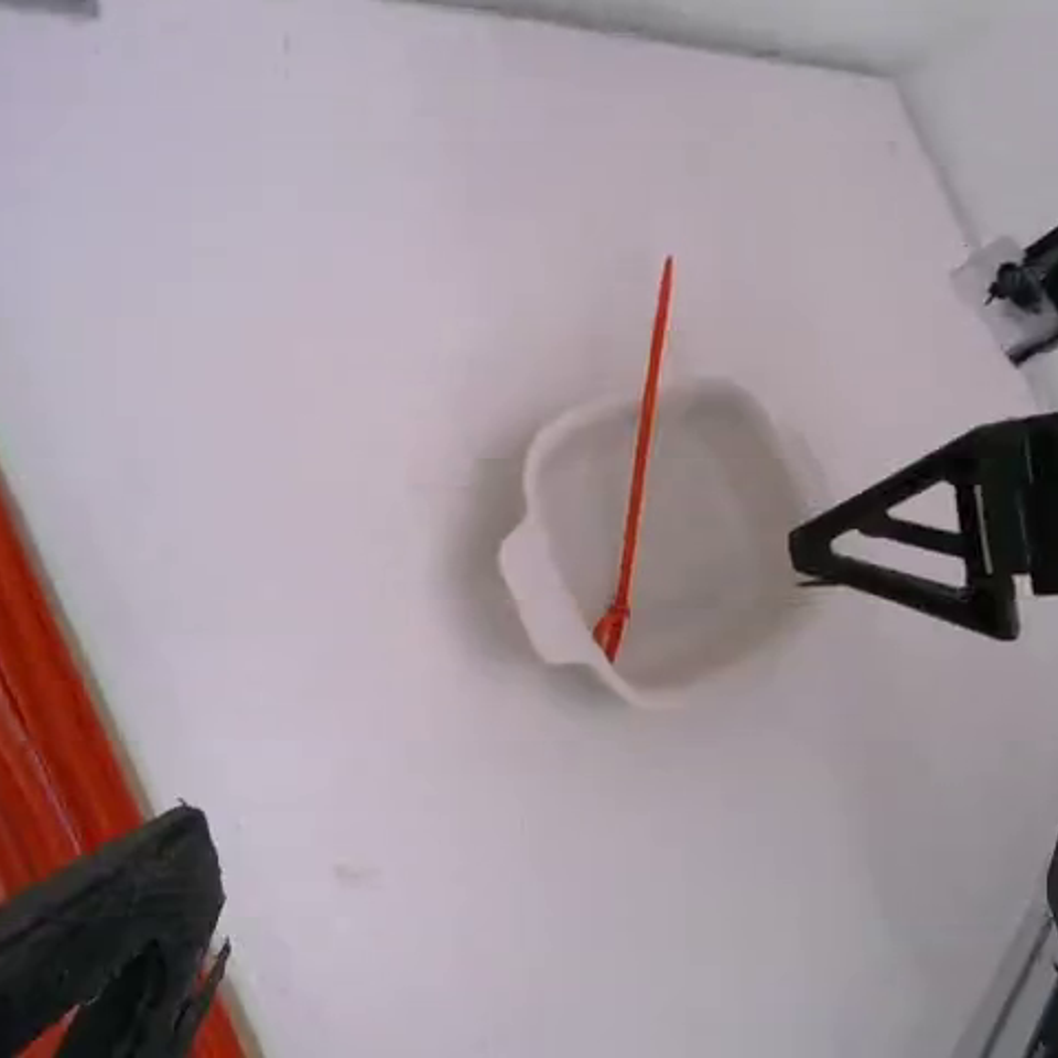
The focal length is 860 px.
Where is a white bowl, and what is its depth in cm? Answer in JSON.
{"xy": [726, 494], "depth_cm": 50.0}
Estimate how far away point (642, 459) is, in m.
0.450
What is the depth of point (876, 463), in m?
0.635
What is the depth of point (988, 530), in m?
0.264
